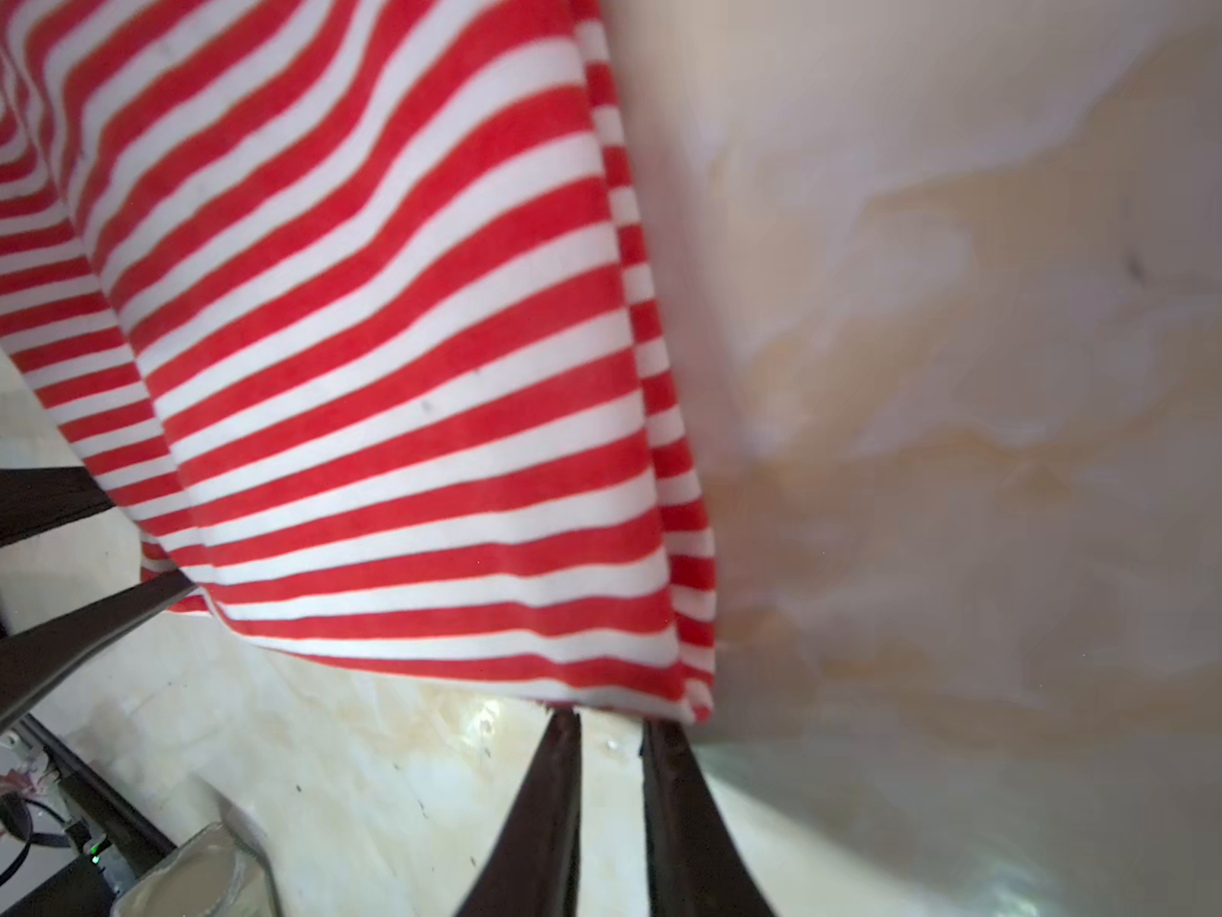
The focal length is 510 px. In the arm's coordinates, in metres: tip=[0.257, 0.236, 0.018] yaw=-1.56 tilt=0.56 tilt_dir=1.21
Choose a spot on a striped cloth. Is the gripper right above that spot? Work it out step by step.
Striped cloth: at (286, 221)
Going straight down, the gripper lands at: (623, 708)
Offset right in the picture ≈ -0.052 m
Offset up in the picture ≈ 0.084 m
Picture right, in the arm's axes = (cos(yaw), sin(yaw)) = (cos(-1.56), sin(-1.56)) = (0.011, -1.000)
Picture up, in the arm's axes = (-sin(yaw), cos(yaw)) = (1.000, 0.011)
Move = offset right * picture right + offset up * picture up = -0.052 * (0.011, -1.000) + 0.084 * (1.000, 0.011) = (0.083, 0.053) m
Goal = tip + move = (0.257, 0.236) + (0.083, 0.053) = (0.340, 0.289) m
Distance to move = sqrt(0.083^2 + 0.053^2) = 0.098 m
Lined up (within 0.02 m)? 0.098 >= 0.02, so no
